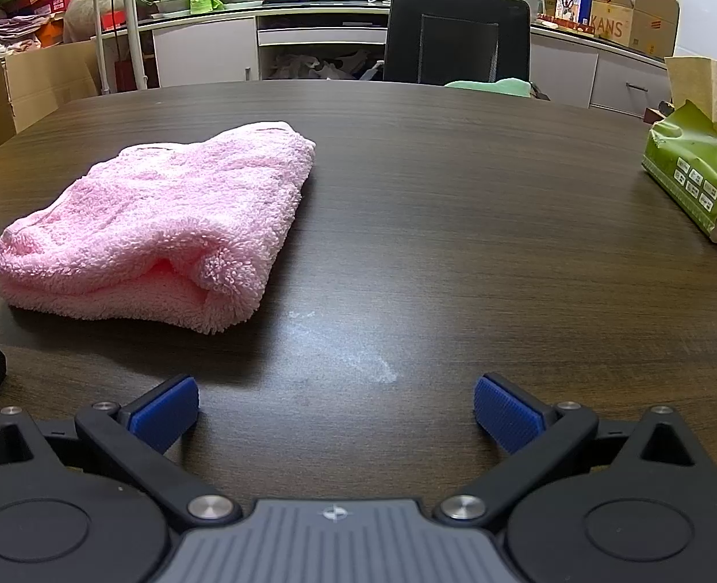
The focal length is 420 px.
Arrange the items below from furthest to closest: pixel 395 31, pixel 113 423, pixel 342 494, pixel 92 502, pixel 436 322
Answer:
pixel 395 31
pixel 436 322
pixel 342 494
pixel 113 423
pixel 92 502

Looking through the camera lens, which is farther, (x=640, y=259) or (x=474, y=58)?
(x=474, y=58)

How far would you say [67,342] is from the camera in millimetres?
168

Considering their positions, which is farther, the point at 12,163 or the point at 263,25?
the point at 263,25

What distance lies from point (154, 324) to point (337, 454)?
0.341 ft

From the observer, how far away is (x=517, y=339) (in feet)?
0.592

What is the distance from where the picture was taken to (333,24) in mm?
1333

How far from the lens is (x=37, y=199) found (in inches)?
10.88

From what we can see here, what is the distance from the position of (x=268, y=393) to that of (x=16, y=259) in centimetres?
15.0

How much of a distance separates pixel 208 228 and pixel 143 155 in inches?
6.79

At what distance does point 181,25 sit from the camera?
123.7cm

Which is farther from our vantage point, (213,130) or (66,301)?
(213,130)

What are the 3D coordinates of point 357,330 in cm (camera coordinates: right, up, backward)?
(0.0, -1.6, -18.3)

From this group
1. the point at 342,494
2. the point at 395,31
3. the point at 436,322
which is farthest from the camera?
the point at 395,31

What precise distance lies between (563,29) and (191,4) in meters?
1.390

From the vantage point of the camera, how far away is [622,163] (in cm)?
35.8

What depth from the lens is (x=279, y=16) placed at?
130.7 centimetres

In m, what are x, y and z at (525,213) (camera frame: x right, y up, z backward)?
(0.111, 0.051, -0.265)

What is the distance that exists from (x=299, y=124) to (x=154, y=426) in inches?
13.20

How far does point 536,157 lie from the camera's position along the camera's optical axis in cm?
34.4

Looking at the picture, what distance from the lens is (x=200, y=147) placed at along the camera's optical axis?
10.62 inches

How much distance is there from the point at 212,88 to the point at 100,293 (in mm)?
433

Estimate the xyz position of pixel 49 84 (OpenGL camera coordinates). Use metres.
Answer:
(-1.128, 0.760, -1.133)
